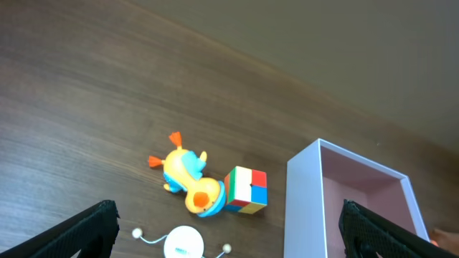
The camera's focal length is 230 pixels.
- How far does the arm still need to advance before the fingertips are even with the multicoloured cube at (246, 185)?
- 18.6 centimetres.
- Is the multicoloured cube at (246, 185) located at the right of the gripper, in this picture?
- Yes.
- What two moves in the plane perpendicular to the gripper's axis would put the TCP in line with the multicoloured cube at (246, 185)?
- 2.3 centimetres to the right, then 14.2 centimetres down.
